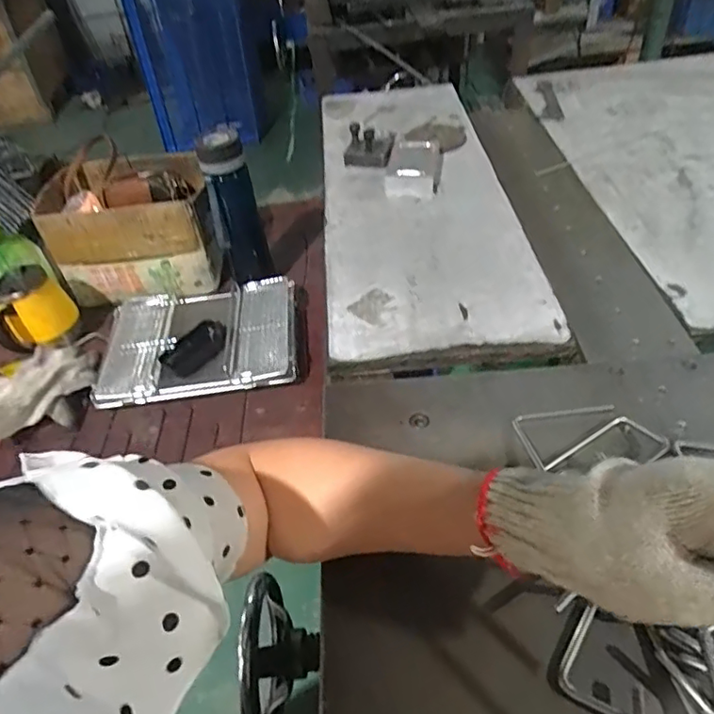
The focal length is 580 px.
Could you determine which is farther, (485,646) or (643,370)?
(643,370)

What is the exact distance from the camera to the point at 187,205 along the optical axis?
968mm

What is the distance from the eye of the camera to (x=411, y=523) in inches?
13.45

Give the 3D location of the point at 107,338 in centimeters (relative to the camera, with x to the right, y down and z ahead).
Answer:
(-43.4, -3.2, 100.7)

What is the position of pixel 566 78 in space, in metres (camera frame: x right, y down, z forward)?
(0.379, -0.504, 1.047)

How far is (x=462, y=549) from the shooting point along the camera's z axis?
0.338 m

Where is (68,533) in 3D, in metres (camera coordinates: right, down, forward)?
(-0.125, 0.077, 0.251)

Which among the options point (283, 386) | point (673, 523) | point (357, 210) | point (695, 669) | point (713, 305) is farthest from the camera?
point (283, 386)

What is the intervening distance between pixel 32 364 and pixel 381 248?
1.880 feet

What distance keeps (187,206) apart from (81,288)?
11.79 inches

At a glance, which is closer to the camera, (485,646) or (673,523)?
(673,523)

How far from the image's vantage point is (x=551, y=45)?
98.75 inches

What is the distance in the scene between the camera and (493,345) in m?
0.554

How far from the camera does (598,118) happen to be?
934 millimetres

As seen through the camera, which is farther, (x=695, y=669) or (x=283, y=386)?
(x=283, y=386)

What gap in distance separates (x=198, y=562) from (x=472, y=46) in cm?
222.9

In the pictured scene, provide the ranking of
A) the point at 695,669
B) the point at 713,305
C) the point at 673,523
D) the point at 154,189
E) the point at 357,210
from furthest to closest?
the point at 154,189 → the point at 357,210 → the point at 713,305 → the point at 695,669 → the point at 673,523

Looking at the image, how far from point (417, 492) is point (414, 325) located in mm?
268

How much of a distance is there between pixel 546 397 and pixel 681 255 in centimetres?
28.1

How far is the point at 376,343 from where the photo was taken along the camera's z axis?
564 mm

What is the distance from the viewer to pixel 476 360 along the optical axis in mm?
553

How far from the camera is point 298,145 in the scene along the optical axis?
225.0 centimetres

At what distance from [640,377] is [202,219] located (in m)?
0.749
